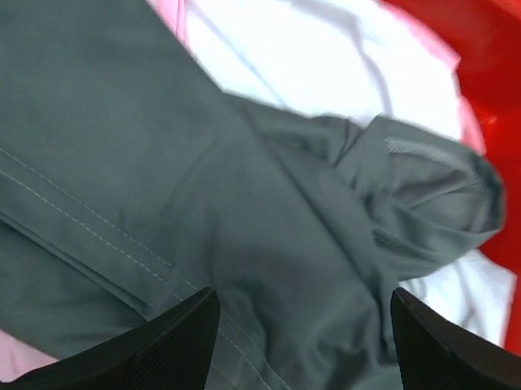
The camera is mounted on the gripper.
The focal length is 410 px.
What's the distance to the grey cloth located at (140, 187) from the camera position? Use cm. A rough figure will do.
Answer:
17 centimetres.
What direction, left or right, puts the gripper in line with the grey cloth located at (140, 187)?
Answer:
Left.
